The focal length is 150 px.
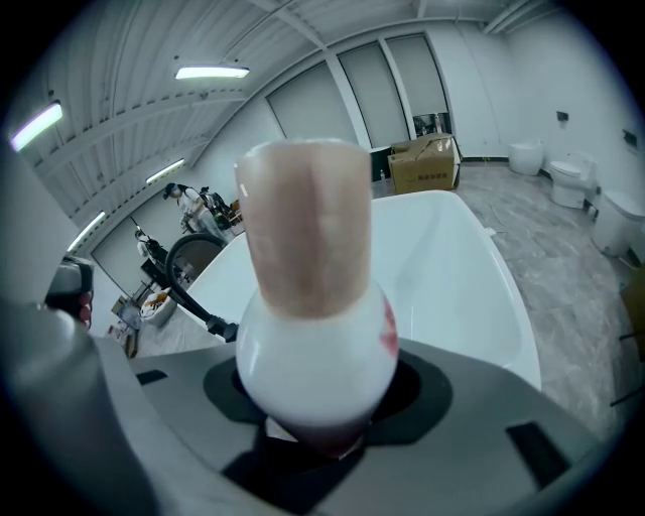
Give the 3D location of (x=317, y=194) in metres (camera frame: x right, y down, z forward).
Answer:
(-0.003, -0.028, 0.063)

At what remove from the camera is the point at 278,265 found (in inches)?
2.67

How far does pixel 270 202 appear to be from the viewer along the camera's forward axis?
0.210ft

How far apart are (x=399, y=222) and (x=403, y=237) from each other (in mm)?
82

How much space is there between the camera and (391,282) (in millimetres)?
829

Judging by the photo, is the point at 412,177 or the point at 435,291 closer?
the point at 435,291

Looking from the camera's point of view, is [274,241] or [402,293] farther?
[402,293]

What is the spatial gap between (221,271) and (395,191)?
7.092 feet

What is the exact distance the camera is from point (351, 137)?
2750 mm

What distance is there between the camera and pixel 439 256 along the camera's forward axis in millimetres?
544

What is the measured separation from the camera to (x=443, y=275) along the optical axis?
19.40 inches

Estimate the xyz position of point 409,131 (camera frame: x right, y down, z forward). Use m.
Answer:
(1.653, -2.506, 2.242)

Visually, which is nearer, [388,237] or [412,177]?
[388,237]

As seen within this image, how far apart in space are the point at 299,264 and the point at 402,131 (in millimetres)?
3788

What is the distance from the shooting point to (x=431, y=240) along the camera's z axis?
0.616m

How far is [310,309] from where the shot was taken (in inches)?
2.72

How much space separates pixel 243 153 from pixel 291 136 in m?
1.580
